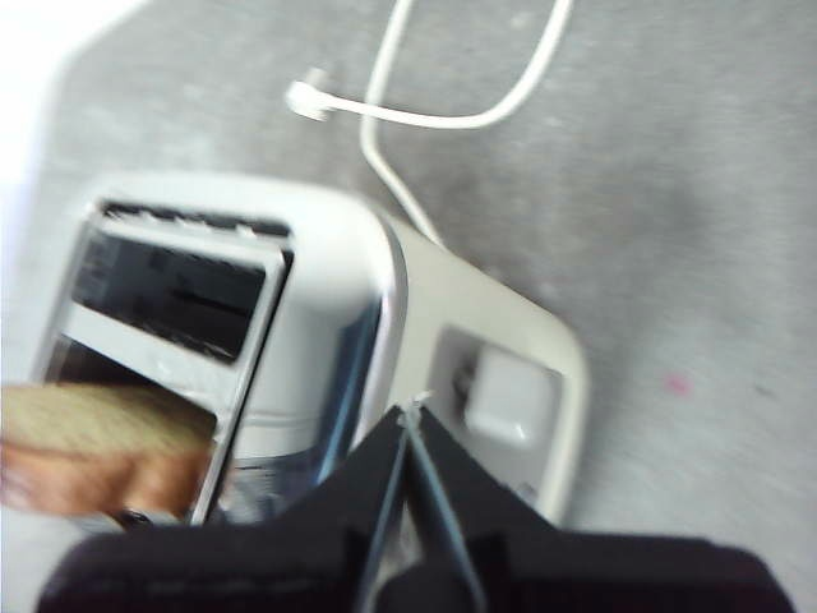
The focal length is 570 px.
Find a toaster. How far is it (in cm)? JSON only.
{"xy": [278, 303], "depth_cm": 19.3}
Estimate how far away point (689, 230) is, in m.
0.295
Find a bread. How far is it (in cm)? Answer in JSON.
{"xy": [86, 447], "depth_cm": 19.2}
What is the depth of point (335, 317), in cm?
17.5
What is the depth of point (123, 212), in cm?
28.0
